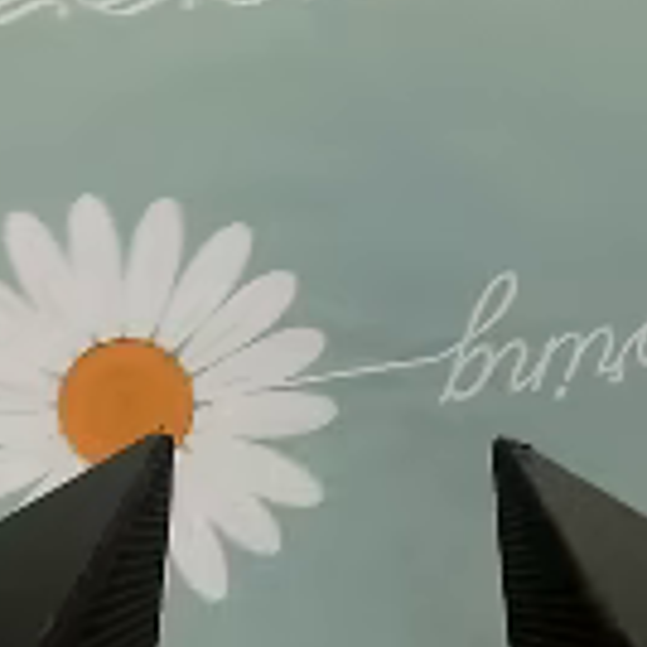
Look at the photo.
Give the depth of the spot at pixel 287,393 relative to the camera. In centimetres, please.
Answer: 34.6
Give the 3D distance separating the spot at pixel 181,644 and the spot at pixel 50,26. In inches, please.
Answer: 7.1
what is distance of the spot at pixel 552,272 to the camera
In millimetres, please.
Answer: 365
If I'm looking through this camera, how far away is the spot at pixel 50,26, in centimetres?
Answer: 32.3
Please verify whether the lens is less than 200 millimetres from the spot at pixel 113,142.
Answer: no
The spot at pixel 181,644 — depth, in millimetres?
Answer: 342
